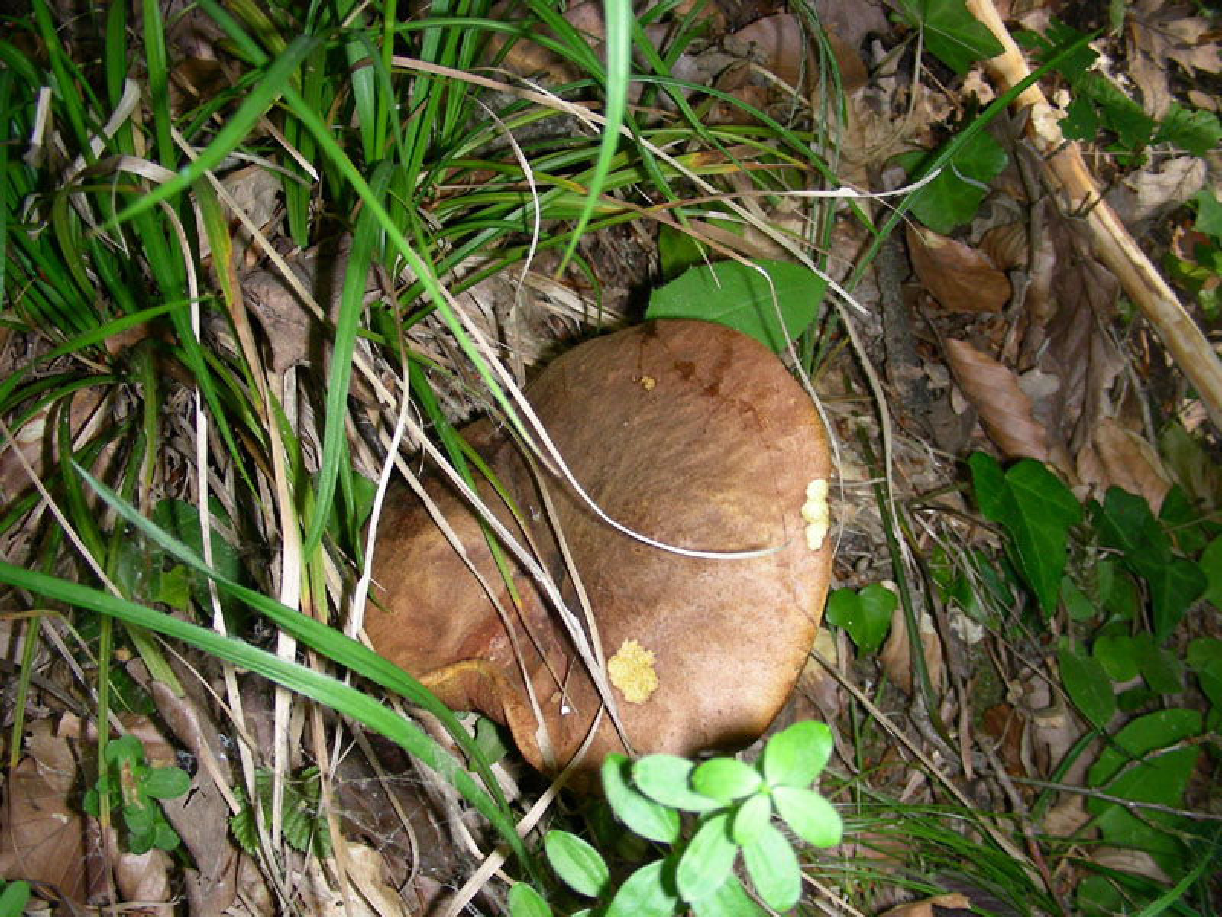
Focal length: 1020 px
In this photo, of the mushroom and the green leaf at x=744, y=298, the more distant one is the green leaf.
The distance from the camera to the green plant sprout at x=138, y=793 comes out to 34 cm.
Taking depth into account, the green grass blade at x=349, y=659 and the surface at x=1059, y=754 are 40 cm apart.
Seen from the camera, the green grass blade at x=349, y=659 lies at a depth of 28 cm.
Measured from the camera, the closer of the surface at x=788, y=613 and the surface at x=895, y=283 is the surface at x=788, y=613.
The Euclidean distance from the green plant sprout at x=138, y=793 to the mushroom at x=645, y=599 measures 18 cm.
